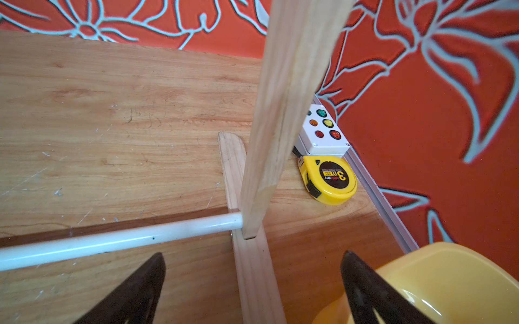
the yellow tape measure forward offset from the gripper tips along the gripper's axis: 11 cm
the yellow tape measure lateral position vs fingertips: 8 cm to the right
